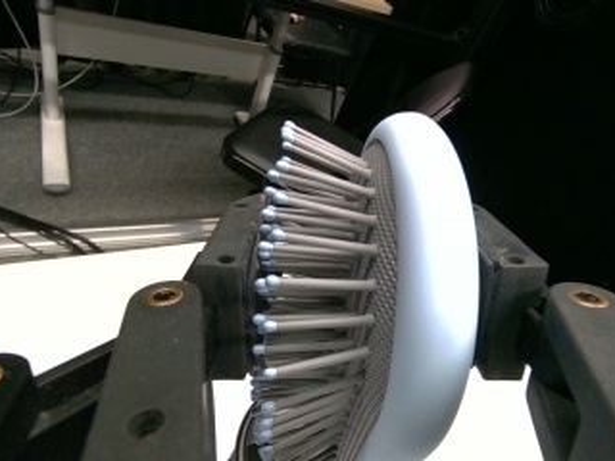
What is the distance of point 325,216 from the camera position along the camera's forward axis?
95mm

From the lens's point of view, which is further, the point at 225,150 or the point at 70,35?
the point at 70,35

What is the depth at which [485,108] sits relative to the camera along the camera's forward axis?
1.218 meters

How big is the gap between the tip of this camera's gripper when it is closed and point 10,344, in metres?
0.338

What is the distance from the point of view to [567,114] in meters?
1.020

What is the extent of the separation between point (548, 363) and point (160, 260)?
418 millimetres

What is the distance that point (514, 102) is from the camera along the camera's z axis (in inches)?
44.84

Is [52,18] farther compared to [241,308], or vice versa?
[52,18]

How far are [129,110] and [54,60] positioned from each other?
0.376m

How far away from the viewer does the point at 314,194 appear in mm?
97

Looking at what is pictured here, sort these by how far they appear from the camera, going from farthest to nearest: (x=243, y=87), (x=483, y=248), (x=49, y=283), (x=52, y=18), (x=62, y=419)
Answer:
(x=243, y=87), (x=52, y=18), (x=49, y=283), (x=483, y=248), (x=62, y=419)

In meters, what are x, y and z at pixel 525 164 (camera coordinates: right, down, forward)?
(0.604, -0.184, 1.122)

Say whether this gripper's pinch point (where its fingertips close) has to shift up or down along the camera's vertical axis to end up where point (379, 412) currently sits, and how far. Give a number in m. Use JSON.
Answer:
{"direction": "down", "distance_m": 0.033}

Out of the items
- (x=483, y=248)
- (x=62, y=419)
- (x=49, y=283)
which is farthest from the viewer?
(x=49, y=283)

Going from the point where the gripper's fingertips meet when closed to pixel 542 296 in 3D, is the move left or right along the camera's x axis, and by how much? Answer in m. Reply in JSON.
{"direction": "right", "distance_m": 0.032}

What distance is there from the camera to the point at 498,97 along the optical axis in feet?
3.855

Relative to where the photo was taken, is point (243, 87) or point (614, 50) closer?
point (614, 50)

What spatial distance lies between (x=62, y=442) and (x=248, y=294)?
3.8cm

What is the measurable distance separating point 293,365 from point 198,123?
1.829 metres

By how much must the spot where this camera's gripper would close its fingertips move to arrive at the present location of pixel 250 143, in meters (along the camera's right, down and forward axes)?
(-0.152, -0.216, 0.919)

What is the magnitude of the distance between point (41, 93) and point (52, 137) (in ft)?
0.608

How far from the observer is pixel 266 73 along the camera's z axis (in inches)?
63.88

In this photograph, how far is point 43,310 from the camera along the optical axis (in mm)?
363

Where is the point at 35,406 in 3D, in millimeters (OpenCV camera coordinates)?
(-41, 26, 64)

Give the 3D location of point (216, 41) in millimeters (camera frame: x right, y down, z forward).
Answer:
(-327, -684, 1517)

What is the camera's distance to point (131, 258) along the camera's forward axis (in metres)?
0.432

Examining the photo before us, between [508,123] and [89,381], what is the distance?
1289 mm
